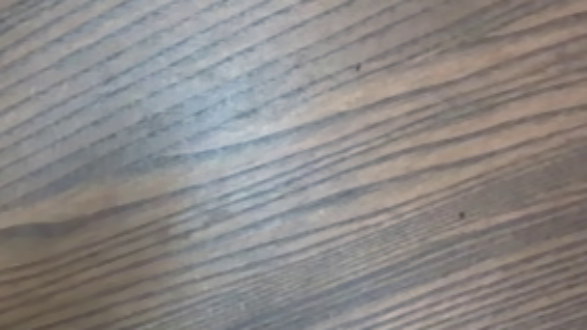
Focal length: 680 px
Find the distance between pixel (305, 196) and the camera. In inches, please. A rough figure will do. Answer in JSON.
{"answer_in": 11}
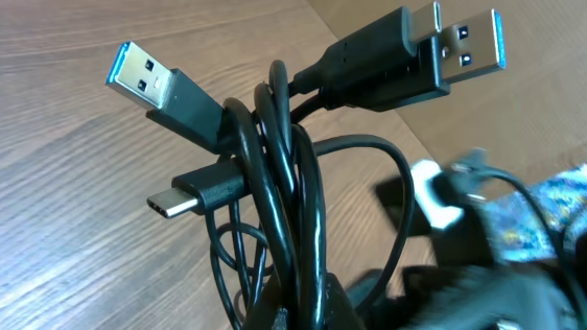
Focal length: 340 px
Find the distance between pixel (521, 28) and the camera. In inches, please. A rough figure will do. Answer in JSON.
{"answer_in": 25}
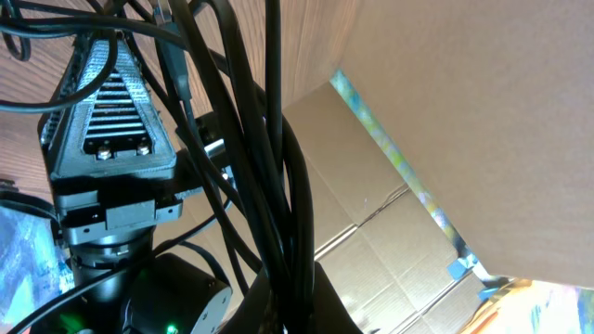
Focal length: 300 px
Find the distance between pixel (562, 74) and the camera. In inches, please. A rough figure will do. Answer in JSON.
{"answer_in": 17}
